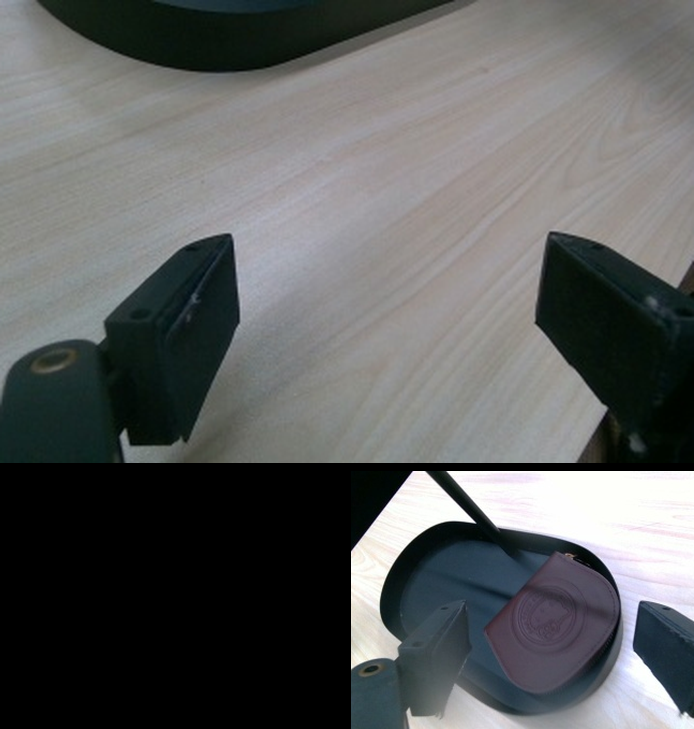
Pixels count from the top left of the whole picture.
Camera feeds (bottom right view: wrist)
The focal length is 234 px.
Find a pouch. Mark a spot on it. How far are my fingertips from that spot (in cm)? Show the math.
Where the fingertips would meet: at (549, 613), depth ~ 11.2 cm
Pouch: at (572, 632), depth ~ 17.2 cm
Ahead = object depth - fingertip depth = 17.2 - 11.2 = 6.0 cm
Right of the fingertips ~ 2.2 cm
Down from the fingertips ~ 1.8 cm
Straight-line distance = sqrt(ahead**2 + right**2 + down**2) = sqrt(6.0**2 + 2.2**2 + 1.8**2) = 6.6 cm
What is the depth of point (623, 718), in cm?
16.4
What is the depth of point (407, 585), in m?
0.32
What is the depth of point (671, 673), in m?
0.08
